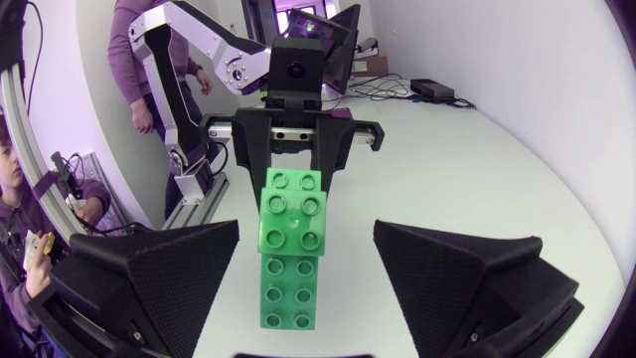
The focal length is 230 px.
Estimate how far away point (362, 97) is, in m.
0.99
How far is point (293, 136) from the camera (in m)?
0.20
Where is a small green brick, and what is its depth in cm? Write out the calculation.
Location: (292, 225)
Edges: (260, 220), (325, 223)
Size in pixels = √((325 − 260)² + (223 − 220)²) = 65 px
Actual size ≈ 3.3 cm
Depth = focal length × actual size / size in pixels = 230 × 3.3 / 65 = 11.7 cm
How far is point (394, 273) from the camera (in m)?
0.09
